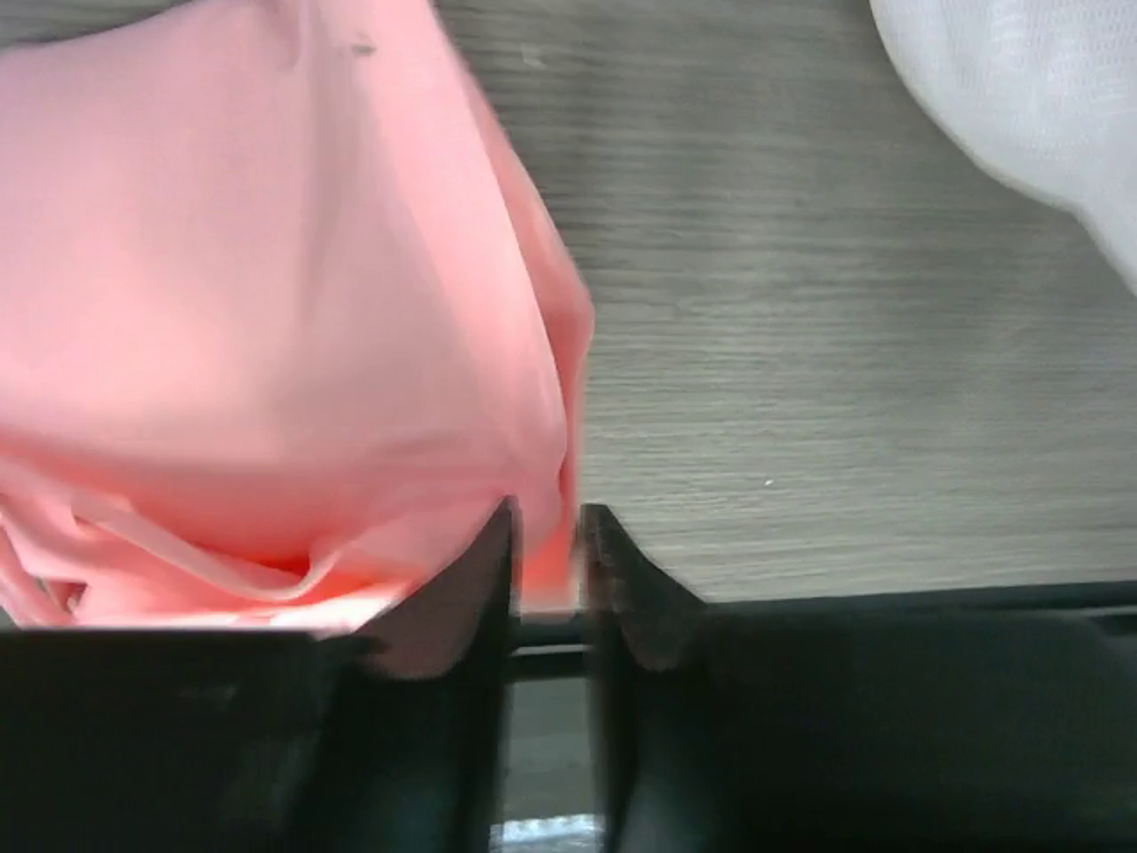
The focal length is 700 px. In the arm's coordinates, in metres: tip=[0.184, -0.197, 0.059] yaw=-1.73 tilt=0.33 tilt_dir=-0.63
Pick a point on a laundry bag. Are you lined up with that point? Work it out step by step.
Laundry bag: at (1049, 107)
Spot straight below the gripper: (544, 472)
Gap right in the picture: about 0.096 m
Gap up in the picture: about 0.078 m
Picture right, in the arm's axes = (cos(yaw), sin(yaw)) = (cos(-1.73), sin(-1.73)) = (-0.159, -0.987)
Picture up, in the arm's axes = (-sin(yaw), cos(yaw)) = (0.987, -0.159)
Move = gap right * picture right + gap up * picture up = 0.096 * (-0.159, -0.987) + 0.078 * (0.987, -0.159) = (0.062, -0.107) m
Goal = tip + move = (0.184, -0.197) + (0.062, -0.107) = (0.246, -0.304) m
Distance to move = sqrt(0.062^2 + (-0.107)^2) = 0.124 m
Lined up (within 0.02 m)? 0.124 >= 0.02, so no
